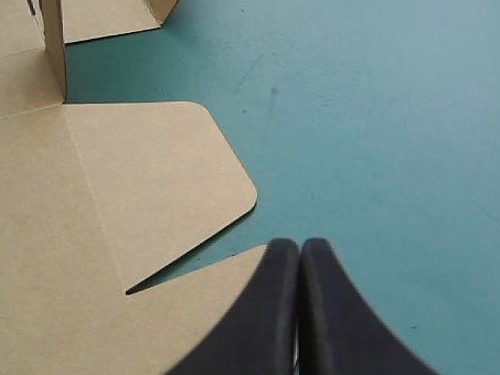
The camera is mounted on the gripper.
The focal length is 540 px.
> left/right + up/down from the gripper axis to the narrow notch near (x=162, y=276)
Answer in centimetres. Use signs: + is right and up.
[-7.6, -11.3]
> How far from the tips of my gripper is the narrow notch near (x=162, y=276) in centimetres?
21.0
